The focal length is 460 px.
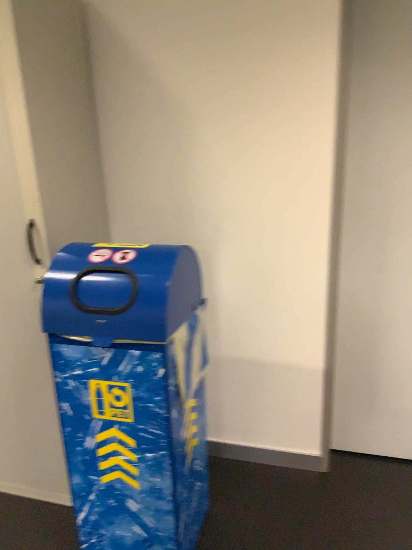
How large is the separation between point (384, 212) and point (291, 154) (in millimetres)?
428

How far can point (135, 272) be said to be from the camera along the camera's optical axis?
4.14ft

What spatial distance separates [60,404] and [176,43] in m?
1.28

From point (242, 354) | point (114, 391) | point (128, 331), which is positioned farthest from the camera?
point (242, 354)

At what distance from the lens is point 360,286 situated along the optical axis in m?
1.83

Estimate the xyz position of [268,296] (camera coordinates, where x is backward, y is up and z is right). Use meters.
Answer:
(-1.81, -0.11, 0.25)

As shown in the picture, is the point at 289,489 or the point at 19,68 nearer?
the point at 19,68

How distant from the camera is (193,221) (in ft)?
5.89

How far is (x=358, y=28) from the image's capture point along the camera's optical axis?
1.55 meters

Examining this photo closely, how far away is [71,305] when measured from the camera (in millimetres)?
1290

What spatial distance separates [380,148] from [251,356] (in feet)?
3.12

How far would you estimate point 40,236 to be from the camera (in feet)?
4.90

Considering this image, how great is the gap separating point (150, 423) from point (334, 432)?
1.09m

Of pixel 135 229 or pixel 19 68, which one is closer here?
pixel 19 68

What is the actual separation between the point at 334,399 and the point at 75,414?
115cm

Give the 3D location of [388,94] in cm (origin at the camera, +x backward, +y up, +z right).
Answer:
(-161, 61, 65)

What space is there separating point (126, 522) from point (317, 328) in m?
0.96

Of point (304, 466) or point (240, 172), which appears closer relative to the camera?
point (240, 172)

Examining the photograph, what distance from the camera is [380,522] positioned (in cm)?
170

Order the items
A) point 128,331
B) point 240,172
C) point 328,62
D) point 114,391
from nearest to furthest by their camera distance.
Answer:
point 128,331, point 114,391, point 328,62, point 240,172

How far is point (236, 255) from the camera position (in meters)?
1.79

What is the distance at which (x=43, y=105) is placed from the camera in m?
1.42

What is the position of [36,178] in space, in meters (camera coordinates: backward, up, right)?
(-1.44, 0.29, -0.53)
